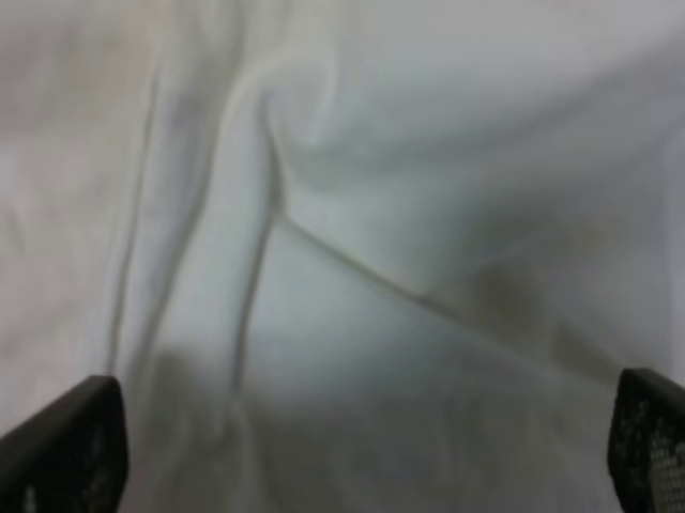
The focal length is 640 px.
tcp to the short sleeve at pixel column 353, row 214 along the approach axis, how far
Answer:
About 2.2 in.
